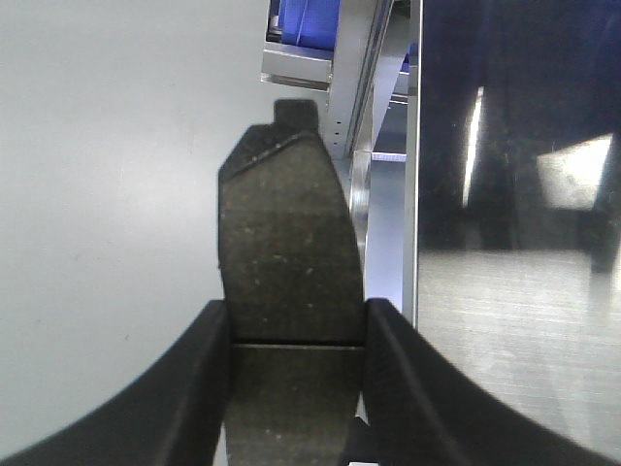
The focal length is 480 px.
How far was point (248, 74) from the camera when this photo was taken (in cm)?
124.1

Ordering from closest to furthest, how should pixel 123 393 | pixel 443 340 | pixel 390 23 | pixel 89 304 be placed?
pixel 123 393, pixel 443 340, pixel 390 23, pixel 89 304

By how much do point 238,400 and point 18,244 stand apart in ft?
3.851

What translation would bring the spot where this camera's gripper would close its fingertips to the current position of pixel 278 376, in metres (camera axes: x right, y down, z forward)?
(-0.005, 0.011, 0.000)

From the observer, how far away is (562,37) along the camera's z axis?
0.373 meters

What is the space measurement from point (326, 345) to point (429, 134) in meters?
0.258

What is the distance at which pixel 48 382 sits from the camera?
3.416 ft

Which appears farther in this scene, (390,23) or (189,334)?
(390,23)

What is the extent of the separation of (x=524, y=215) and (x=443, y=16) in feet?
0.548

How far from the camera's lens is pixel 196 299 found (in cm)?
109.6

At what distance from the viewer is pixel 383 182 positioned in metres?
1.161

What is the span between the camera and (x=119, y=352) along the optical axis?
1.061m

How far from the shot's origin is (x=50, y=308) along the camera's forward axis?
1.079 metres

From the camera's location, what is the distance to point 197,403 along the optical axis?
0.260ft

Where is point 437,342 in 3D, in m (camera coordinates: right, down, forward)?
(0.087, 0.082, 0.305)

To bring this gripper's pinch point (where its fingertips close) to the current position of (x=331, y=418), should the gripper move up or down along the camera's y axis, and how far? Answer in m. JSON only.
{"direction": "down", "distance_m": 0.024}

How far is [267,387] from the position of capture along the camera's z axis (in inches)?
4.79

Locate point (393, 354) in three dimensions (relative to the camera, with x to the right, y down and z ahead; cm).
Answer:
(1.8, 2.7, 9.3)

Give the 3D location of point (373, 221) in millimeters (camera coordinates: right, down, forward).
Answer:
(171, 20, 1103)

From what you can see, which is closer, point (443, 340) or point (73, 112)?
point (443, 340)

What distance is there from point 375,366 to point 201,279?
1.033 m

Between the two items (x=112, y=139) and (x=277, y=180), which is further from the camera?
(x=112, y=139)

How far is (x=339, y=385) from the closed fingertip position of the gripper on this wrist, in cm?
1.7

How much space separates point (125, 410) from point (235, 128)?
3.798 feet

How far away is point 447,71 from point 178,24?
1.091m

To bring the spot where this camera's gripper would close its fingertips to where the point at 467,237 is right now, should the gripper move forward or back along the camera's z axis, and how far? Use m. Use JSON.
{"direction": "forward", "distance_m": 0.204}

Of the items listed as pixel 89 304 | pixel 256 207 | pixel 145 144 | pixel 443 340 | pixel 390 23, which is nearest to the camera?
pixel 256 207
